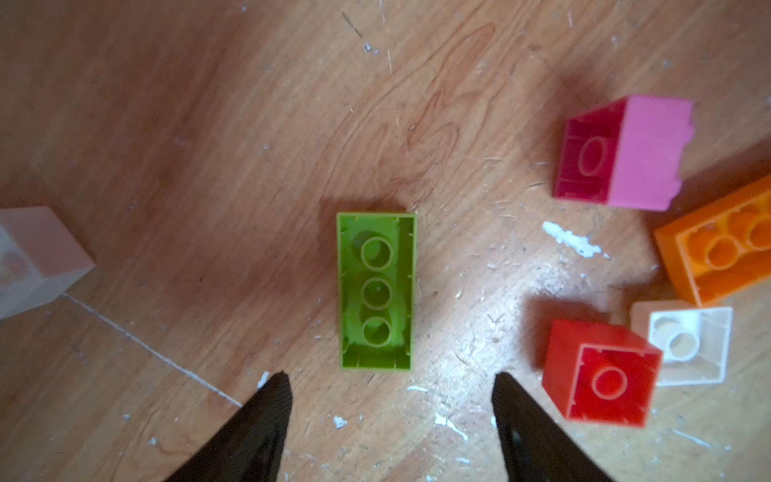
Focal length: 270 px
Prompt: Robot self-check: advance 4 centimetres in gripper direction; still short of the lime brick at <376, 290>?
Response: no

